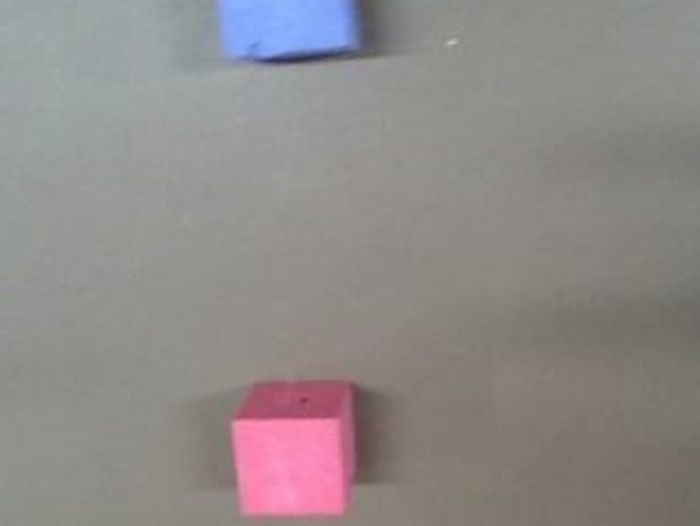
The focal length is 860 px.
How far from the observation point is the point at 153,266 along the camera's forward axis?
20.62 inches

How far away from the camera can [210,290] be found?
523 mm

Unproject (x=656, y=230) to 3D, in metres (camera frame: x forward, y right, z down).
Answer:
(0.486, 0.178, -0.018)

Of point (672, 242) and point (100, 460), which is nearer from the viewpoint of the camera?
point (672, 242)

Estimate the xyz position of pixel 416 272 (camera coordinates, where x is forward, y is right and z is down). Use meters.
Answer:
(0.507, 0.040, 0.007)

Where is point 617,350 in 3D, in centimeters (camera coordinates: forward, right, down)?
(50.3, 16.1, 5.3)

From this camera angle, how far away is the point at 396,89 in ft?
1.598

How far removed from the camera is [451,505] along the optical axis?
53.6 cm

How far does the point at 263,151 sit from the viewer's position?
502mm

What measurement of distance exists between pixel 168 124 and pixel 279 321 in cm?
13.0

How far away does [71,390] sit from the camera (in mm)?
546

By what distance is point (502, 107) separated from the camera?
18.99 inches

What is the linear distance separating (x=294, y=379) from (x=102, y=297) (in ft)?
0.413

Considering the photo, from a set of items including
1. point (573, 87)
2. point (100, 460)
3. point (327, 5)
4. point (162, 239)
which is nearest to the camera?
point (327, 5)

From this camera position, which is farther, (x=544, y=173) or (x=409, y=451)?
(x=409, y=451)

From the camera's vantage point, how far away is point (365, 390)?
0.526m

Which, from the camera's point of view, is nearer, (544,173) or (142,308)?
(544,173)

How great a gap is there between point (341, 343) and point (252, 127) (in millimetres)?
137

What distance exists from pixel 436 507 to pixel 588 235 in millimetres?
197

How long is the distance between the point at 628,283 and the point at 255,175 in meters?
0.227

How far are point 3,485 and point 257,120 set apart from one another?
0.293m

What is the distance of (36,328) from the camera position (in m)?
0.540

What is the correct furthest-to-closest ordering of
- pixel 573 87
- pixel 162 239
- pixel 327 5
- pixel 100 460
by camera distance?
pixel 100 460
pixel 162 239
pixel 573 87
pixel 327 5
